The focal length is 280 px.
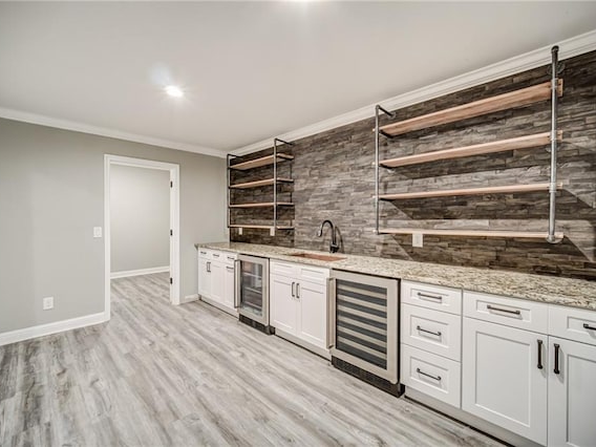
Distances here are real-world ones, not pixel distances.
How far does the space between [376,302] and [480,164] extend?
139cm

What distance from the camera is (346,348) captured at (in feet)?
7.99

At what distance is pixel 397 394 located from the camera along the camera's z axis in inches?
84.0

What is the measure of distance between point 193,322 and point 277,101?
9.37 feet

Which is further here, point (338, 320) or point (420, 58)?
point (338, 320)

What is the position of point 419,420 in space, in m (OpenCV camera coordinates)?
(0.81, 1.32, 1.90)

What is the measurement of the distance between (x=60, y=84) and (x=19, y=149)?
1270 mm

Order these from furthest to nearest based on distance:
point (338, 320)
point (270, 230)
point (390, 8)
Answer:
point (270, 230), point (338, 320), point (390, 8)

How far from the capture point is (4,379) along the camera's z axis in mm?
2247

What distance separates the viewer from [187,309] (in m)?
4.04

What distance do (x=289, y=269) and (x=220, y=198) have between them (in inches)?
96.2

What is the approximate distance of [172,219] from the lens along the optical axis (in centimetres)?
432

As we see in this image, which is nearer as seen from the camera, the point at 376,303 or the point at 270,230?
the point at 376,303

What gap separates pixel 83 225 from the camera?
3383 millimetres

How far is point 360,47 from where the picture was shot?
6.38ft

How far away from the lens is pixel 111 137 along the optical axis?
3.60 meters

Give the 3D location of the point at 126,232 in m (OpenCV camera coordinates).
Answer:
(-3.89, 0.20, 6.13)

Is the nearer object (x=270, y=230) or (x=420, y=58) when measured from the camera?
(x=420, y=58)

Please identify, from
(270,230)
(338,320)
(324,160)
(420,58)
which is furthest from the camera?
(270,230)

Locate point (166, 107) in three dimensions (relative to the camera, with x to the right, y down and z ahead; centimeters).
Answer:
(-138, -121, 285)

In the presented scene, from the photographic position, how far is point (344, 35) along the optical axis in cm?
181

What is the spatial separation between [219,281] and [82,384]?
1905mm

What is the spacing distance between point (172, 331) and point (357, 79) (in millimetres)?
3326
